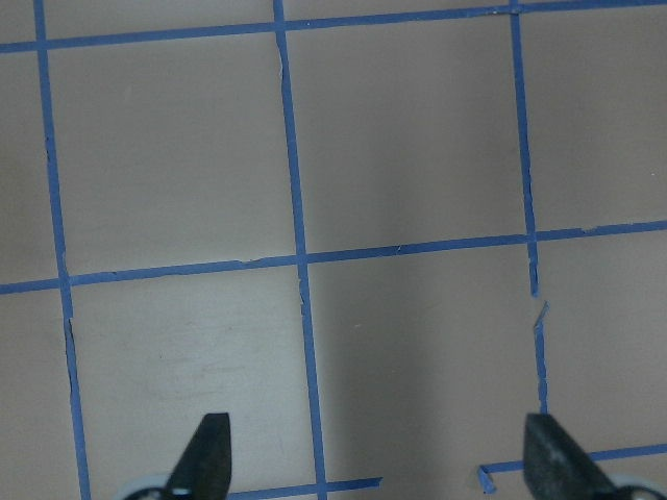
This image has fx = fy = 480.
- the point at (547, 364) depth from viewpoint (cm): 51.2
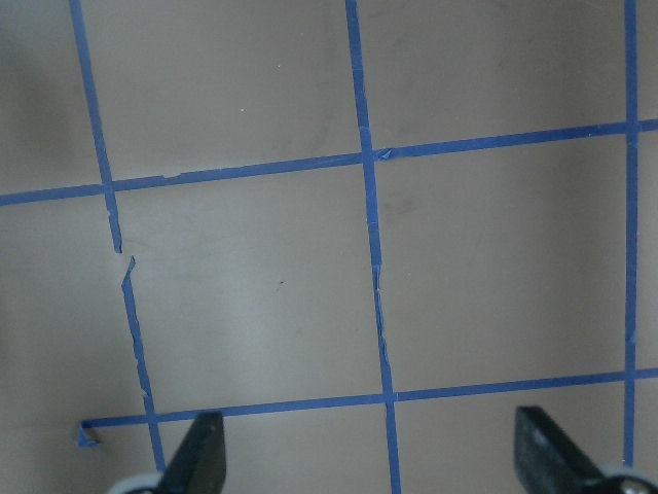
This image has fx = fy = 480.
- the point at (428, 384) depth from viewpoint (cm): 48.3
